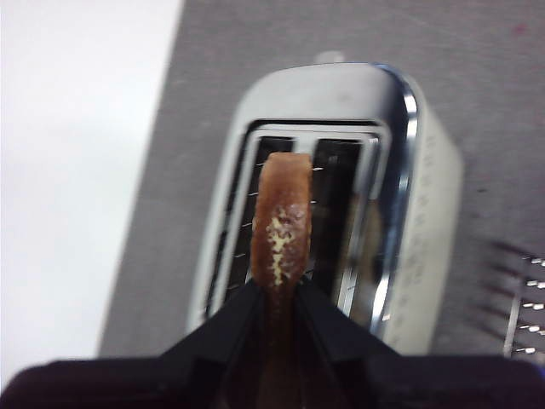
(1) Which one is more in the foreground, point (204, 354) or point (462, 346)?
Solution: Point (204, 354).
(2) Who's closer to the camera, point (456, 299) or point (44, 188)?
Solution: Point (456, 299).
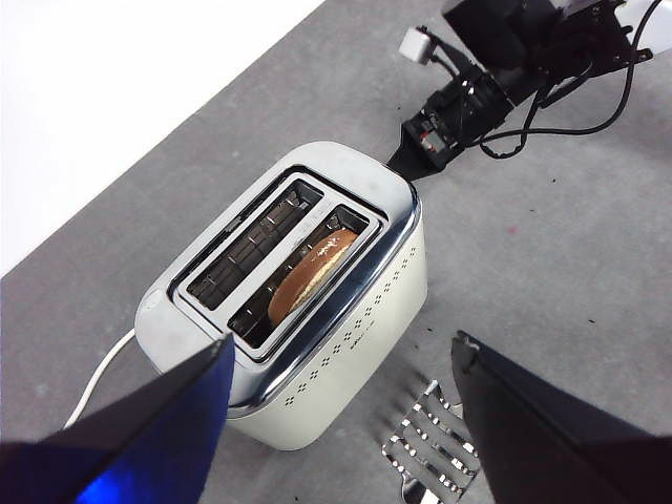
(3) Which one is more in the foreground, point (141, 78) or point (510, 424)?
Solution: Point (510, 424).
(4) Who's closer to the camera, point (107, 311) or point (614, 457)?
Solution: Point (614, 457).
